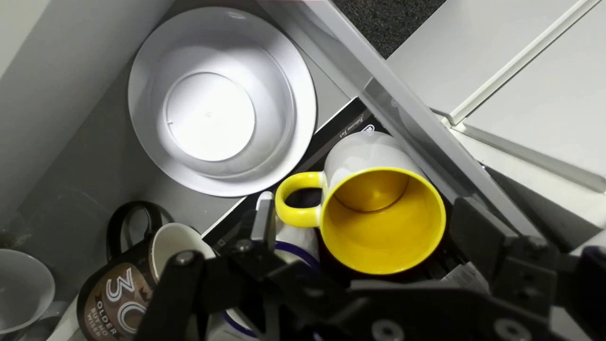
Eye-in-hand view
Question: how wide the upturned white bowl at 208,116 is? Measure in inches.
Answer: 6.6in

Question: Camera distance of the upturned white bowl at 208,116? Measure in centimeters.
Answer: 24.9cm

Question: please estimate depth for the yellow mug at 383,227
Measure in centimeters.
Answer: 27.5cm

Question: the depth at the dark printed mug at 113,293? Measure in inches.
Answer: 10.4in

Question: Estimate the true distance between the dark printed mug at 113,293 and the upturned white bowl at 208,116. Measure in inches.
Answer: 6.4in

